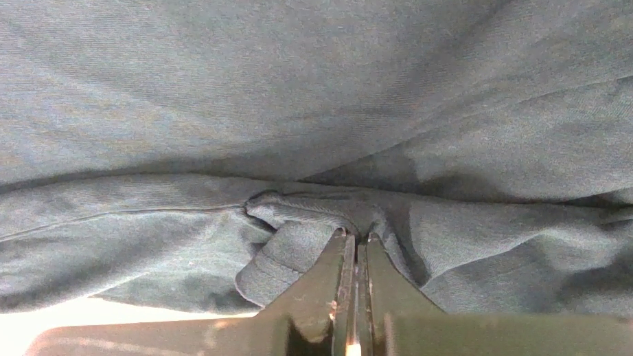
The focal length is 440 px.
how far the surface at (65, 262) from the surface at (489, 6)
30 centimetres
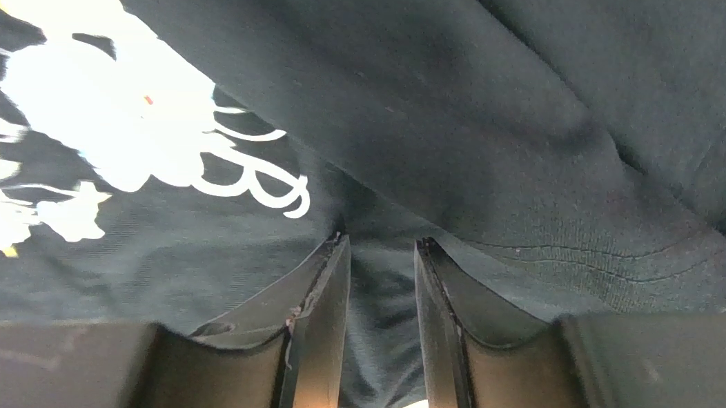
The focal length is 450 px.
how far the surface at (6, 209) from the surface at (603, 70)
21 centimetres
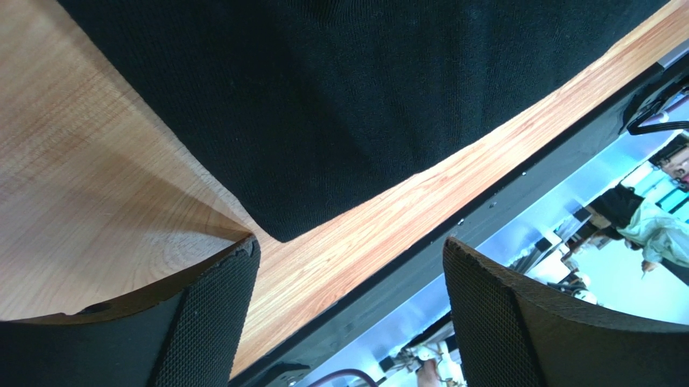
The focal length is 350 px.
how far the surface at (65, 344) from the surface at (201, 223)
8 centimetres
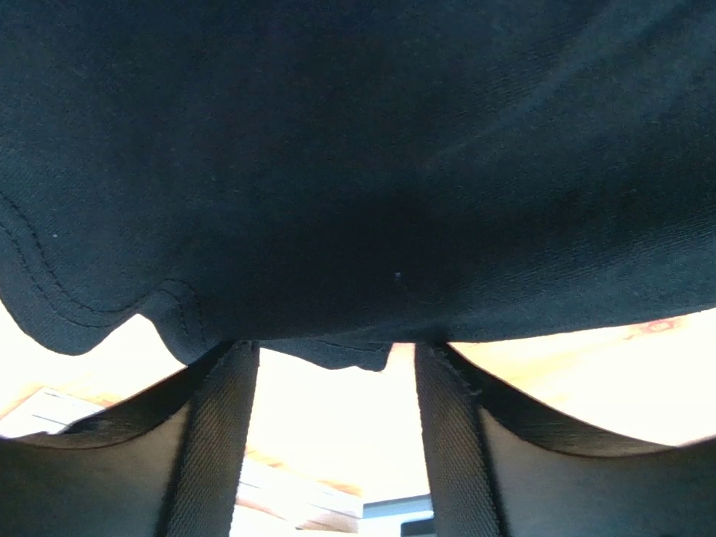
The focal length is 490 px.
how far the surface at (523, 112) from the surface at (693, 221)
4 centimetres
